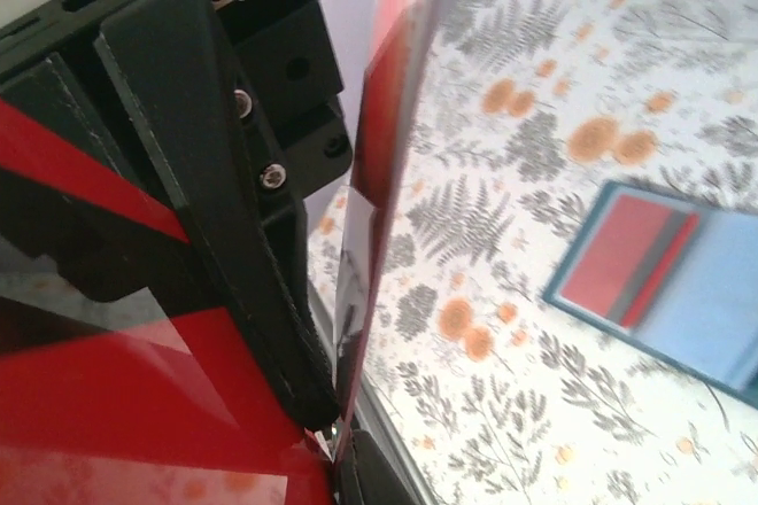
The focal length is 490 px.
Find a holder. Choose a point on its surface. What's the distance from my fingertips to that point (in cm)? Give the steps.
Where the fingertips would meet: at (334, 455), depth ≈ 9.5 cm
Holder: at (685, 300), depth ≈ 30.5 cm
Forward = object depth - fingertip depth = 30.5 - 9.5 = 21.0 cm
Right of the fingertips ≈ 22.3 cm
Down from the fingertips ≈ -2.1 cm
Distance = √(forward² + right² + down²) = √(21.0² + 22.3² + (-2.1)²) = 30.7 cm
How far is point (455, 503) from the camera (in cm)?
40.3
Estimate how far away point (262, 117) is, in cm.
11.8
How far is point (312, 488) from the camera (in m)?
0.07
